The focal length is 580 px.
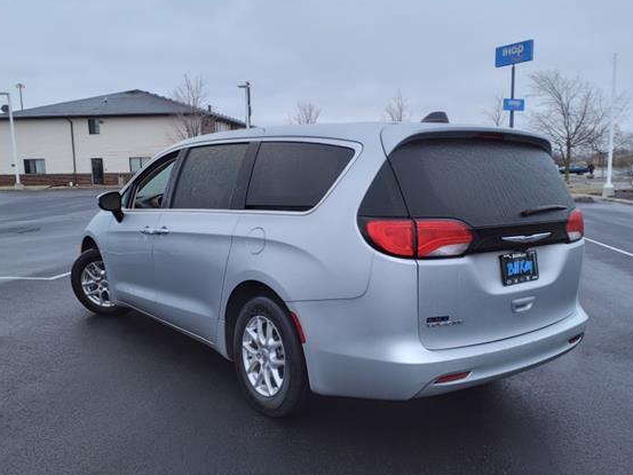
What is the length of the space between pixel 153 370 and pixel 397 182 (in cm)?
268

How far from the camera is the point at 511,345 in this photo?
3250 mm

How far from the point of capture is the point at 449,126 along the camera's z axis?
10.9ft

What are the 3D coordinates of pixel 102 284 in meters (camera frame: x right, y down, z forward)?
(-2.30, 0.50, 6.21)

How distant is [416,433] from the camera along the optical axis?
140 inches

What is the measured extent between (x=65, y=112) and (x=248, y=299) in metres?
51.9

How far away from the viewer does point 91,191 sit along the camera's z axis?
38987 mm

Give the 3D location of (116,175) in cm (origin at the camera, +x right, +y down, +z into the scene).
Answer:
(-1671, -515, 4830)

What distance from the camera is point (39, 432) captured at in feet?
11.9

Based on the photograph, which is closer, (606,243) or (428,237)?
(428,237)

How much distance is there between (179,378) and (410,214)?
8.02ft

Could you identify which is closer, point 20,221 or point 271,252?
point 271,252

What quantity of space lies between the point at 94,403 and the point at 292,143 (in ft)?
7.43

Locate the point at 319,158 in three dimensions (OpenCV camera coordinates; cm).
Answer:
(2, -48, 355)

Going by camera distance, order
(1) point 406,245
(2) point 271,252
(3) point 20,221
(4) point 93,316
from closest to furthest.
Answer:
(1) point 406,245 → (2) point 271,252 → (4) point 93,316 → (3) point 20,221

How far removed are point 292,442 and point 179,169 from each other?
2.46 meters

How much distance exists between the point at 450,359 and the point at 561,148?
121ft

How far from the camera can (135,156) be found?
4843cm

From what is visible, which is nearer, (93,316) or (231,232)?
(231,232)

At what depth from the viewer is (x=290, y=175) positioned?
370 cm

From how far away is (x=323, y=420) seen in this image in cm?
374

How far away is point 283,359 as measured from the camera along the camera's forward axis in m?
3.60

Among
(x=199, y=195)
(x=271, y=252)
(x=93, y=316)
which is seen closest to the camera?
(x=271, y=252)
